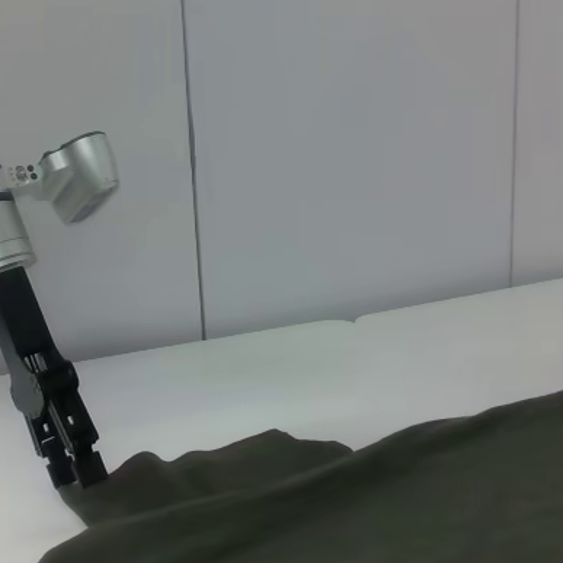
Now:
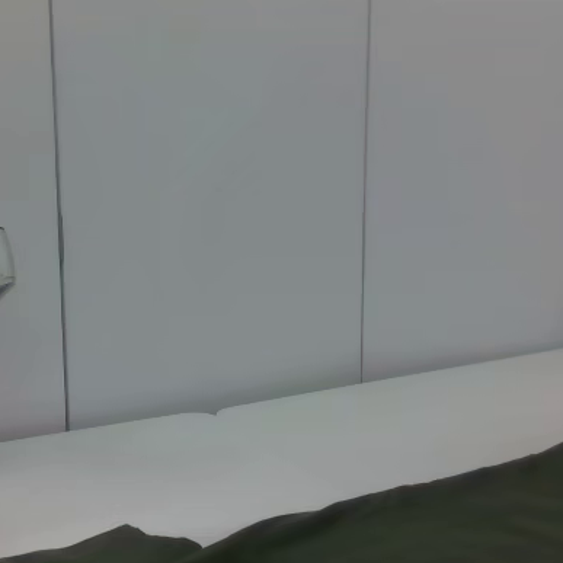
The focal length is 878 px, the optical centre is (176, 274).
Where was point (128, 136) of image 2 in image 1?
[258, 33]
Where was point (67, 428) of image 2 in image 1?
[203, 337]
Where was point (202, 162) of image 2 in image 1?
[337, 57]
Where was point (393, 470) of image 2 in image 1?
[552, 375]
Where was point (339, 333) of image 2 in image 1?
[485, 236]
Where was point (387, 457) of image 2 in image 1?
[545, 362]
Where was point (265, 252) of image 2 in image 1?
[405, 152]
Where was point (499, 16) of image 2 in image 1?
out of view
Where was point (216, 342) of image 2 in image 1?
[352, 248]
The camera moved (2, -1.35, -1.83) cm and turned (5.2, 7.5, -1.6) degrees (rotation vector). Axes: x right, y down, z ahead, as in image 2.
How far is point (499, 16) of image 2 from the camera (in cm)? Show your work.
Same point in image 1: out of view, so can't triangulate
Depth by eye ~ 110.5 cm
